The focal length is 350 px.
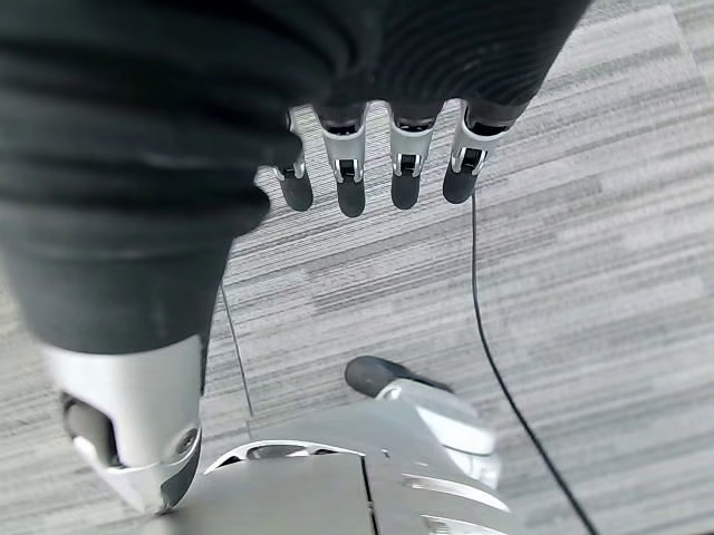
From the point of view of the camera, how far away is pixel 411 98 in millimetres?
86

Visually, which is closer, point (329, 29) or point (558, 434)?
point (329, 29)

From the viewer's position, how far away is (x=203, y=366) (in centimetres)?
7.9

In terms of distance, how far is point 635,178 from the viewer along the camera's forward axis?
0.595m

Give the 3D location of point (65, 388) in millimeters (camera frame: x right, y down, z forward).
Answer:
(-54, 20, 69)

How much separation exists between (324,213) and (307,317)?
7.61 inches

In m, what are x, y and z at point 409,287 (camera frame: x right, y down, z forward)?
(0.127, 0.005, 0.624)

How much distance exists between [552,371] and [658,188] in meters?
0.359

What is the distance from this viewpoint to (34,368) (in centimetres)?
69.7

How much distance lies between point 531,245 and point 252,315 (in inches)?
20.09

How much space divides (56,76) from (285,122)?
0.033 m

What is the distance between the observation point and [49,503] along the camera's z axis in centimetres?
67.1

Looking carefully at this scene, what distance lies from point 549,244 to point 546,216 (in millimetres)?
49

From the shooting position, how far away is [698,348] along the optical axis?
57.3 centimetres

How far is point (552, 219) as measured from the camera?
0.606m

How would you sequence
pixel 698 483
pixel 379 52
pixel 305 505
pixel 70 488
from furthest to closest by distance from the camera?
pixel 70 488 → pixel 698 483 → pixel 305 505 → pixel 379 52

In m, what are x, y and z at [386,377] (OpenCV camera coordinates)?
(0.081, 0.159, 0.598)

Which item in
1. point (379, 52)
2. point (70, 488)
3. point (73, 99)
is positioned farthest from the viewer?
point (70, 488)

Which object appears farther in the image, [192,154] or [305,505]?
[305,505]

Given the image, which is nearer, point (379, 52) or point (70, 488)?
point (379, 52)

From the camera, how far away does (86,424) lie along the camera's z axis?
0.229 ft

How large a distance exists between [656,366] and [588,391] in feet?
0.388

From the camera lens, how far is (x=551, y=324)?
59.8cm
